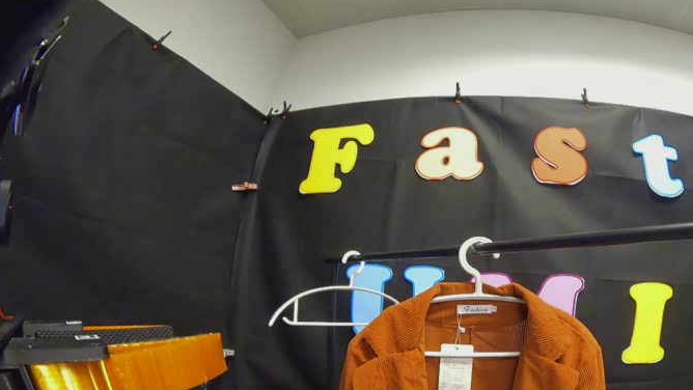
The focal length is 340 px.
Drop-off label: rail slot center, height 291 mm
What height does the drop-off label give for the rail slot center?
The label gives a height of 291 mm.
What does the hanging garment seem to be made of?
It seems to be made of a ribbed fabric that looks like corduroy.
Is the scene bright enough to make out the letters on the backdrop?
Yes, the scene is lit well enough that the colorful letters stand out clearly against the dark backdrop.
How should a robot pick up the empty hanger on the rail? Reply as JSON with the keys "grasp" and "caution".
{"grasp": "Grip it near the neck below the hook, then lift it up until the hook clears the rail.", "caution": "Avoid bending the thin frame or catching the garment beside it."}
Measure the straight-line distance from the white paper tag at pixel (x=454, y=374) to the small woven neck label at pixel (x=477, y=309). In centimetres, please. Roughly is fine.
~12 centimetres
